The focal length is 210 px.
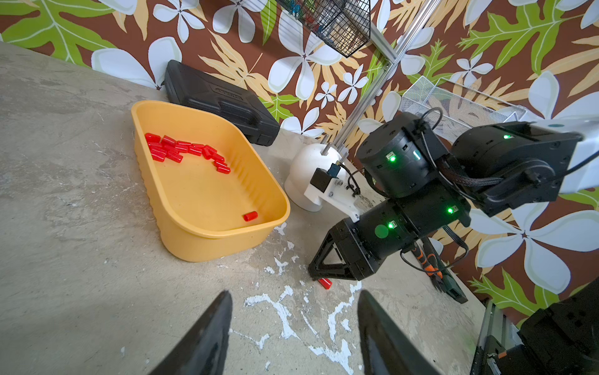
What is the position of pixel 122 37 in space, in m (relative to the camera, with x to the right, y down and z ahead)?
(-0.355, -0.277, 0.424)

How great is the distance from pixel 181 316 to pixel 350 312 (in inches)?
8.83

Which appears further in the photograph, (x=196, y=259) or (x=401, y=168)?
(x=196, y=259)

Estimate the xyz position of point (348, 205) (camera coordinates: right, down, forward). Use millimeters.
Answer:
(70, 28, 291)

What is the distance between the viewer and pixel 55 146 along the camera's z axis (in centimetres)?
25.1

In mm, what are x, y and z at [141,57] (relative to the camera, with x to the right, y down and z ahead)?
(-342, -258, 458)

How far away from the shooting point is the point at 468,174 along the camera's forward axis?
8.55 inches

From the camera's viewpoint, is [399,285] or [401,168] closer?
[401,168]

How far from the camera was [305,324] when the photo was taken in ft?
0.846

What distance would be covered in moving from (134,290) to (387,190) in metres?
0.262

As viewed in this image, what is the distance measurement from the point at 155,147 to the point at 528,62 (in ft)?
3.026

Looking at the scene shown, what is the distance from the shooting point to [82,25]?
38.8 cm

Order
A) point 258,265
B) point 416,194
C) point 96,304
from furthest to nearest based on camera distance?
1. point 258,265
2. point 416,194
3. point 96,304

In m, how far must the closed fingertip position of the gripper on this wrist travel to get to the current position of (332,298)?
0.244

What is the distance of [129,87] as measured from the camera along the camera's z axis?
1.387 feet

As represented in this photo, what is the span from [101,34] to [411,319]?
765 mm

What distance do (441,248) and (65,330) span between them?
858 millimetres

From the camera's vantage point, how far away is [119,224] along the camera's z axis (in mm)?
226

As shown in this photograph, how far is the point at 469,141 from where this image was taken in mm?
230

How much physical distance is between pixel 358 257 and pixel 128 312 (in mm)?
230

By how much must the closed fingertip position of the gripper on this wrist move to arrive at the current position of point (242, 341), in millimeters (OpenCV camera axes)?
(-54, 96, 113)

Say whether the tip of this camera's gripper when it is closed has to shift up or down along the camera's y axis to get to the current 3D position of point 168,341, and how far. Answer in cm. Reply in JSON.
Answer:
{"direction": "down", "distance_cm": 7.6}

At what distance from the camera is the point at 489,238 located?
0.616 m

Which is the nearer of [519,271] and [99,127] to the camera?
[99,127]

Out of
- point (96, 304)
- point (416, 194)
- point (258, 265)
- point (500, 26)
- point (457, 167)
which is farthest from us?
point (500, 26)

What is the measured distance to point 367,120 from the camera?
92.3 centimetres

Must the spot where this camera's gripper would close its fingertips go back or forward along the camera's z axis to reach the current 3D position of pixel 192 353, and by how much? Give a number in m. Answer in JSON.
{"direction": "back", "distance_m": 0.033}
